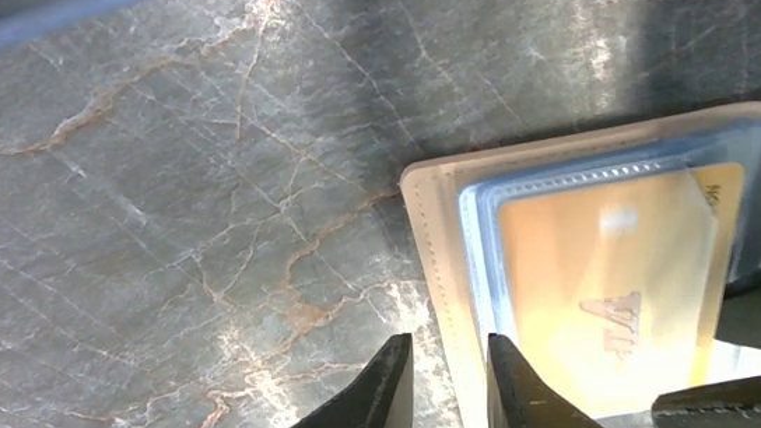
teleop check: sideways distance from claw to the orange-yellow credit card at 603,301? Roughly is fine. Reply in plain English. Centering the tool tip on the orange-yellow credit card at 603,301 calls for a sideways translation of 4 cm to the right.
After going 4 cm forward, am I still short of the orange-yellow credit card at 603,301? no
